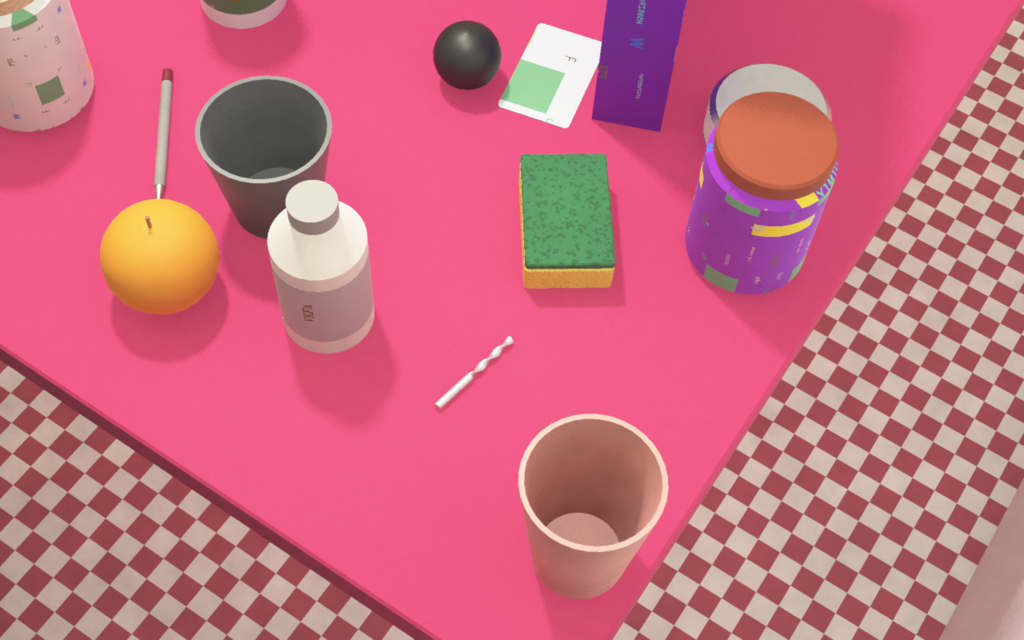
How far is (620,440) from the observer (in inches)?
30.87

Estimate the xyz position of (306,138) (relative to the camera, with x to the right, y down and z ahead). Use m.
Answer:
(-0.137, -0.121, 0.949)

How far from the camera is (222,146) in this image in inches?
36.76

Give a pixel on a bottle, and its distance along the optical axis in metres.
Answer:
(322, 270), 0.833 metres

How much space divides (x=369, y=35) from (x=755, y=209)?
1.137ft

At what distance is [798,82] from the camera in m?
0.993

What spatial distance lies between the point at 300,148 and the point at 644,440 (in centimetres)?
33.9

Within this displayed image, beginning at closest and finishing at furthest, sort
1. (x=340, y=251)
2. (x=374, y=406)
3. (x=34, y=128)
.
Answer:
(x=340, y=251)
(x=374, y=406)
(x=34, y=128)

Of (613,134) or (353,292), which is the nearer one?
(353,292)

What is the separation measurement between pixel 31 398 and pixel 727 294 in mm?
1111

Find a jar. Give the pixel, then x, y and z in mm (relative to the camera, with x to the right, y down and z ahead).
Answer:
(761, 192), at (148, -76, 848)

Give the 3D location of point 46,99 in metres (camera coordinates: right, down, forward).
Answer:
(-0.316, -0.149, 0.963)

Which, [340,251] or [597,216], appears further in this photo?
[597,216]

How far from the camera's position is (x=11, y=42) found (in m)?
0.910

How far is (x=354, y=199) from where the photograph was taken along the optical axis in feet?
3.191

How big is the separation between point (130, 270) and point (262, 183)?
96 mm

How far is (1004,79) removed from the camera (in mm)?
2082

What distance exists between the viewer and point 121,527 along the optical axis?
1.683 metres

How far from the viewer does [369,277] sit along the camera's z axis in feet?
2.882
